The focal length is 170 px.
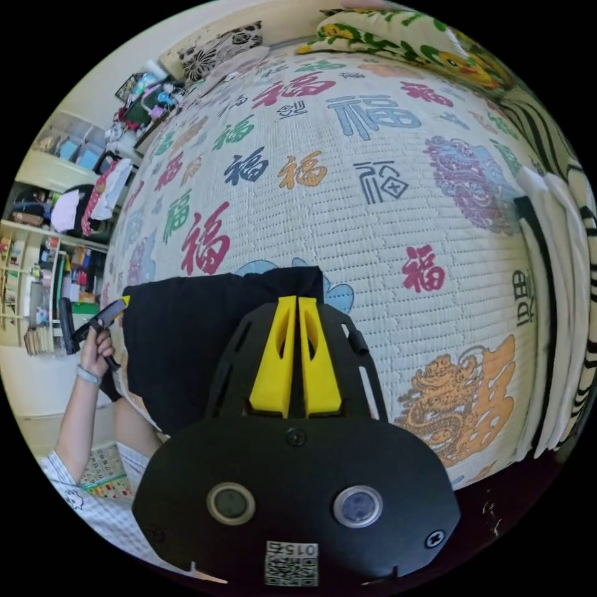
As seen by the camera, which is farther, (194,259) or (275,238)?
(194,259)

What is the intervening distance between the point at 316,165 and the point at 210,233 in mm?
162

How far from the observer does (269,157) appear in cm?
19.0

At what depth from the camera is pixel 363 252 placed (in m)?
0.150

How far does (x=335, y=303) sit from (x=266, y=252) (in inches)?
3.57

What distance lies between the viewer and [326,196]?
163 mm

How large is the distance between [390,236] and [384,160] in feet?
0.326

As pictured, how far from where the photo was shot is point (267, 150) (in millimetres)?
193

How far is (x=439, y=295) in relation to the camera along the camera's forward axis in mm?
125

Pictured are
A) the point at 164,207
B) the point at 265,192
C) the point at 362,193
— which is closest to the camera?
the point at 362,193

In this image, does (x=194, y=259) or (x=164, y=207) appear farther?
(x=164, y=207)

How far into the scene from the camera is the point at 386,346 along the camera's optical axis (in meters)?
0.139

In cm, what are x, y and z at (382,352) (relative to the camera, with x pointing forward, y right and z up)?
(14.0, 7.5, -4.5)

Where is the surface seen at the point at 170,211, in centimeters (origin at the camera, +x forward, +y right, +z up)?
(26.5, -25.1, 17.8)

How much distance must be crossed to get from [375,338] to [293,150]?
24.5cm

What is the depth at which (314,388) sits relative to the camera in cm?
6.4

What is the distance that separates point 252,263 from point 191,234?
0.133 m

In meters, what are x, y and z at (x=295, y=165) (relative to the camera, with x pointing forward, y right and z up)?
(0.176, -0.002, 0.165)

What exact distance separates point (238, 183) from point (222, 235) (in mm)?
81

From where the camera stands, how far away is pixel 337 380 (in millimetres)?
66

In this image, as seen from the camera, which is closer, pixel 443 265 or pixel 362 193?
pixel 443 265

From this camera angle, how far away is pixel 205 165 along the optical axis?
0.239m

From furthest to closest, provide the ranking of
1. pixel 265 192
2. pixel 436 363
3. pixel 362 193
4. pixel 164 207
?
pixel 164 207
pixel 265 192
pixel 362 193
pixel 436 363
